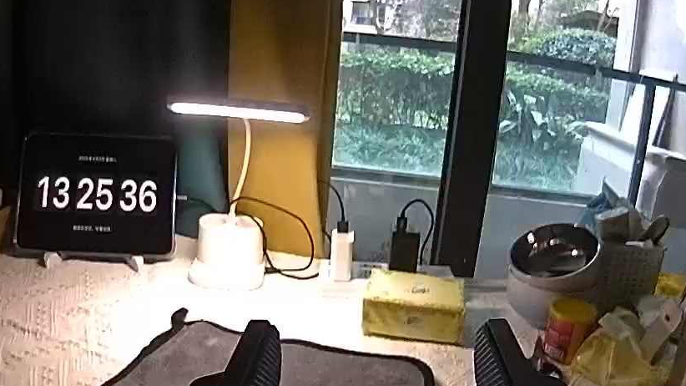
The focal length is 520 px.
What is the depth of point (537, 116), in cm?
248.6
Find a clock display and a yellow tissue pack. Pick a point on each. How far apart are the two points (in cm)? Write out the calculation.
Clock display: at (89, 194), depth ~ 68.1 cm
Yellow tissue pack: at (405, 307), depth ~ 58.9 cm
Difference in the image plane ~ 47.8 cm
Depth difference = 68.1 - 58.9 = 9.2 cm
Straight-line distance = sqrt(difference in the image plane**2 + depth difference**2) = sqrt(47.8**2 + 9.2**2) = 48.7 cm
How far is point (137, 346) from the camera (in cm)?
50.5
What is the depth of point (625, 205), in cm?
70.0
